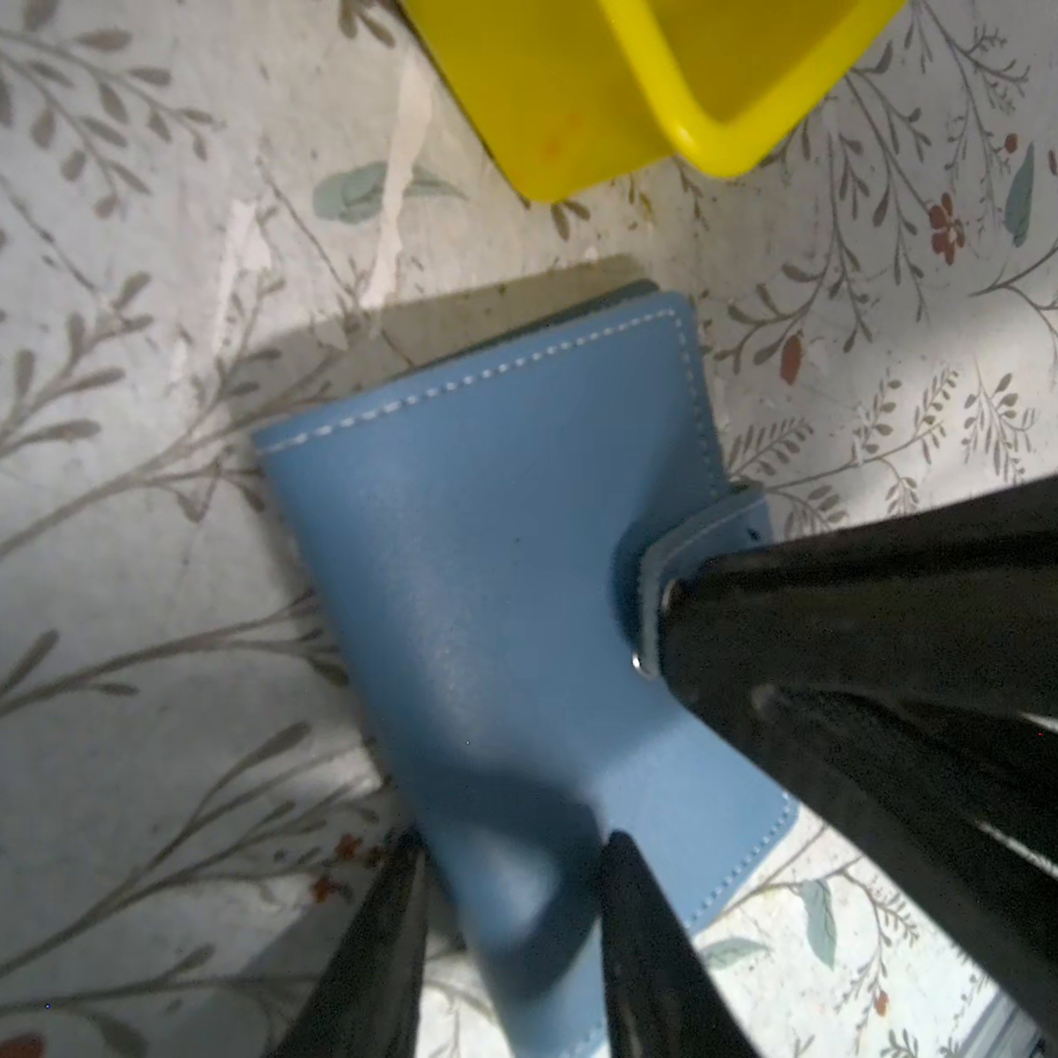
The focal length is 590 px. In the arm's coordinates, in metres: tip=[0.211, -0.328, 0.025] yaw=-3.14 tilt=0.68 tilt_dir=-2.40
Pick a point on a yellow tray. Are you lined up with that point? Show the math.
Yellow tray: pixel (589, 85)
Going straight down, the gripper lands at: (507, 865)
Gap right in the image ≈ -0.003 m
Gap up in the image ≈ 0.100 m
Image right, in the arm's axes = (cos(yaw), sin(yaw)) = (cos(-3.14), sin(-3.14)) = (-1.000, -0.002)
Image up, in the arm's axes = (-sin(yaw), cos(yaw)) = (0.002, -1.000)
Move = gap right × image right + gap up × image up = -0.003 × (-1.000, -0.002) + 0.100 × (0.002, -1.000) = (0.003, -0.100) m
Goal = tip + move = (0.211, -0.328) + (0.003, -0.100) = (0.214, -0.428) m
Distance to move = √(0.003² + (-0.100)²) = 0.100 m
Lined up (within 0.02 m)? 0.100 ≥ 0.02, so no
